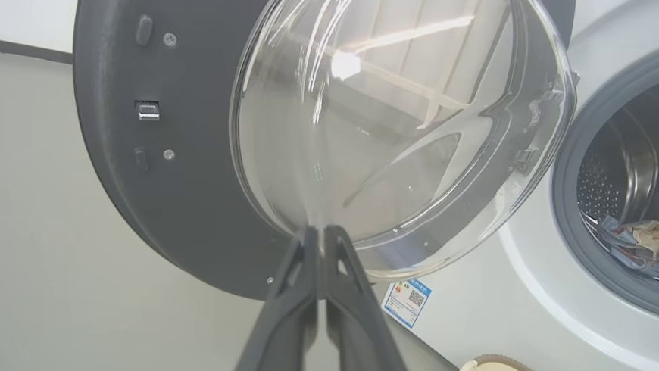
I'd like the distance from the camera to the spot at pixel (313, 26).
1) 12.9cm 2) 20.1cm 3) 5.4cm 4) 8.3cm
=> 2
Camera distance of the spot at pixel (495, 353)?
1) 122.5cm 2) 57.8cm
=> 2
Pick the nearer of the spot at pixel (98, 112) and the spot at pixel (233, 325).
1) the spot at pixel (98, 112) 2) the spot at pixel (233, 325)
=> 1
